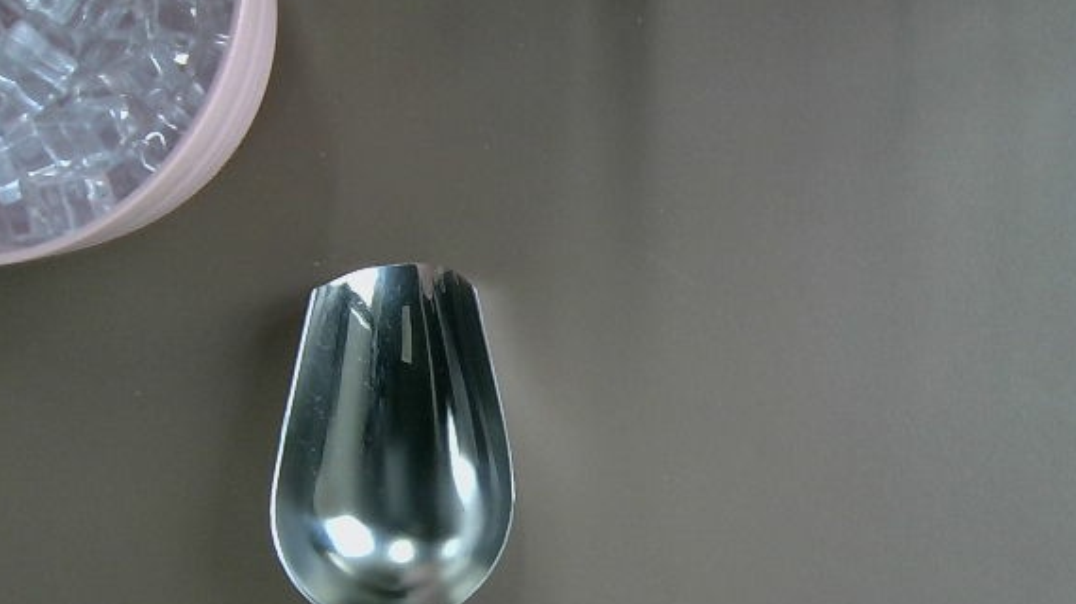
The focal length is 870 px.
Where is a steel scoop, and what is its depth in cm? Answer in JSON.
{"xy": [393, 484], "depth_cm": 36.2}
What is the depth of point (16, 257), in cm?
29.7
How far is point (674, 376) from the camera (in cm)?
38.0
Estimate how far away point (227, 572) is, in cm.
39.3
